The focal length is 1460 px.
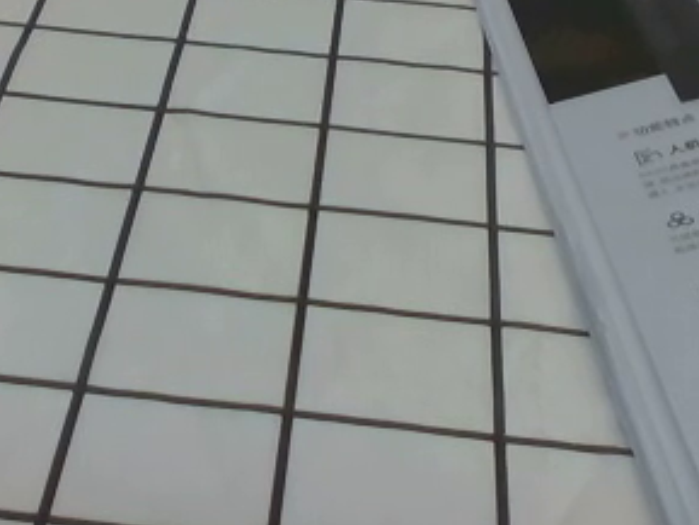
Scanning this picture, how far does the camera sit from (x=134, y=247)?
0.38 metres

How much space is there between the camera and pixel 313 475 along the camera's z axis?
0.32 meters

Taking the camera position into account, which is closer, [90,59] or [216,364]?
[216,364]

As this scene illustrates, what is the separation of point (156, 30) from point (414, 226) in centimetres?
12.3

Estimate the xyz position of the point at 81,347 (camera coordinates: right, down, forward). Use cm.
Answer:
(-6.5, 2.0, 34.7)

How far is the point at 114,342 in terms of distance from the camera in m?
0.35

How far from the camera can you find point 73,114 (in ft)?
1.39

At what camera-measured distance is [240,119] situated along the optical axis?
42.6 cm

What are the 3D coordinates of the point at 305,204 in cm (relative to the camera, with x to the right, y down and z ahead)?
(-1.2, -1.6, 39.8)

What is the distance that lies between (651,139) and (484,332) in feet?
0.30

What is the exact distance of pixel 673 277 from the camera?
0.37 metres

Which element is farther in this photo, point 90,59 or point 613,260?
point 90,59

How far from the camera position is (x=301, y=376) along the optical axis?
345 millimetres

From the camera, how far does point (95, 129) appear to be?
0.42 m

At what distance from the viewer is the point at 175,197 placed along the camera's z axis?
395 millimetres

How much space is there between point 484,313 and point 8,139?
0.478ft

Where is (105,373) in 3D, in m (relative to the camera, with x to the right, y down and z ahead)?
(-0.058, 0.026, 0.340)

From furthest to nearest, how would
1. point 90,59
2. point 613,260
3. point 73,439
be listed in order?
point 90,59
point 613,260
point 73,439

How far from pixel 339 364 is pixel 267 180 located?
7.5 centimetres

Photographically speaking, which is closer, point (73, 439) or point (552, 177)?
point (73, 439)

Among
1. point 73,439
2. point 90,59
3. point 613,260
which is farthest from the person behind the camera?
point 90,59

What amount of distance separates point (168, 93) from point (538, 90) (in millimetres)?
111

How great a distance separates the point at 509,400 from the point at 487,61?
0.491 feet
